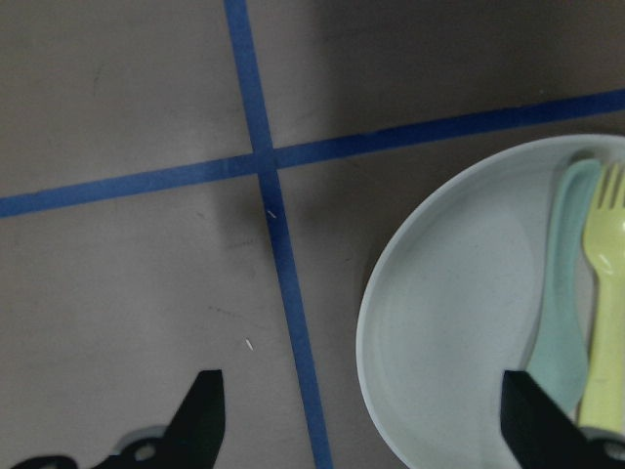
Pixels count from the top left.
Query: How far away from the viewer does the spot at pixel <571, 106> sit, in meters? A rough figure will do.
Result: 0.22
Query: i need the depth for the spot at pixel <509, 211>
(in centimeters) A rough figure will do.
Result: 23
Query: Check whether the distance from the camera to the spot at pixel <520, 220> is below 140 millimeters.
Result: no
